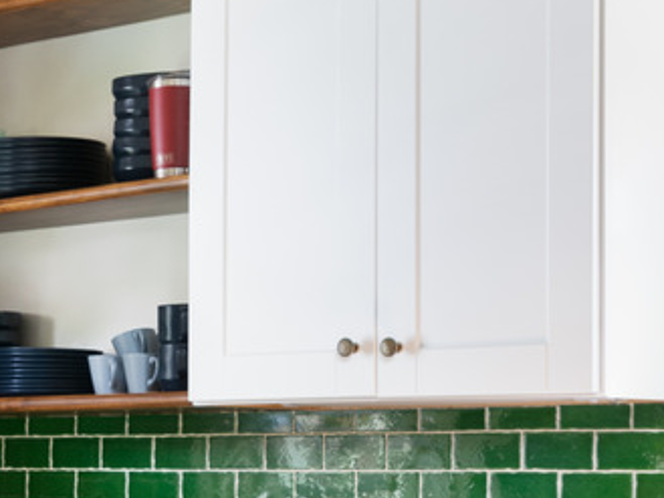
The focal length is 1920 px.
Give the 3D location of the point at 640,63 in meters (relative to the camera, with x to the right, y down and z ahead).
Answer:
(0.52, -0.31, 3.24)

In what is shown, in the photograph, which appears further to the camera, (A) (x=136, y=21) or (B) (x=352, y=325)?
(A) (x=136, y=21)

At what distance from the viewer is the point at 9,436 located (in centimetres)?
455

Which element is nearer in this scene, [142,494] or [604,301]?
[604,301]

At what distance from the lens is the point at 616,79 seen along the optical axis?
318cm

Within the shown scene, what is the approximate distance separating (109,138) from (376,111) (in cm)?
113

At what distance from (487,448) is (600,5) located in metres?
0.95

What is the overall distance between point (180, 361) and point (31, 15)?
3.02 ft

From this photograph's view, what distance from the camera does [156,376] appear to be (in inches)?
156

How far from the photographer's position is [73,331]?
4412 millimetres

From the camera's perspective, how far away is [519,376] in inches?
125

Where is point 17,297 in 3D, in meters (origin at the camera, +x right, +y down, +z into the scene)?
(-0.75, 0.11, 4.55)

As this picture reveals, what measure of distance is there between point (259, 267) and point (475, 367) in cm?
52

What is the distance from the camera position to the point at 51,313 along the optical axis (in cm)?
446

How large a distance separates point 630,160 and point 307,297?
2.12 ft

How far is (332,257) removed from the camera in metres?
3.44

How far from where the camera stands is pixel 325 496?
155 inches

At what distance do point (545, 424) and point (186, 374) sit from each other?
29.9 inches

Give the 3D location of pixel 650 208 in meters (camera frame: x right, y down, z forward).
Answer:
(0.54, -0.07, 3.25)

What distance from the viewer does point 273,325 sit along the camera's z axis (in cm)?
351

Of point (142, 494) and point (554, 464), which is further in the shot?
point (142, 494)
